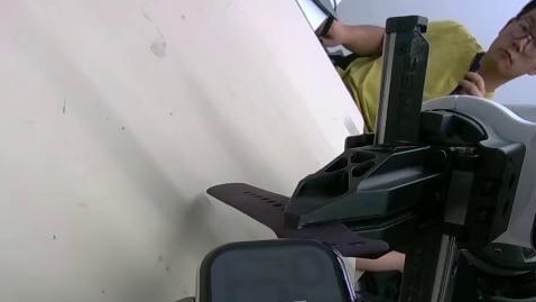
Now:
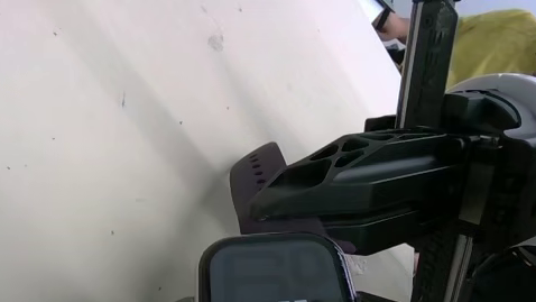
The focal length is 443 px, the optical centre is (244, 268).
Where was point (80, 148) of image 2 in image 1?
[21, 156]
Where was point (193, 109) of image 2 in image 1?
[138, 115]
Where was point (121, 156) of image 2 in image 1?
[65, 163]
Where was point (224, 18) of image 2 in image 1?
[167, 24]
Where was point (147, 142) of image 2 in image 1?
[92, 148]
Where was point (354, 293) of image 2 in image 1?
on the gripper
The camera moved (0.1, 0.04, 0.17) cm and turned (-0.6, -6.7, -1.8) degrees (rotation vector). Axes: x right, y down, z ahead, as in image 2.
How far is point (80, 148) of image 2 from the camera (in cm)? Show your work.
Match in image 1: (21, 156)
Lens distortion: small
Without the rotation = (21, 156) rotated by (0.6, 6.7, 1.8) degrees = (86, 151)
Shift in x = 86 - 80 = 6 px, too small to triangulate
Depth ~ 16.7 cm
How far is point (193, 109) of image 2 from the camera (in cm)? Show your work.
Match in image 1: (138, 115)
Lens distortion: small
Without the rotation = (138, 115) rotated by (0.6, 6.7, 1.8) degrees = (196, 111)
Shift in x = 196 - 193 = 3 px, too small to triangulate
Depth ~ 23.1 cm
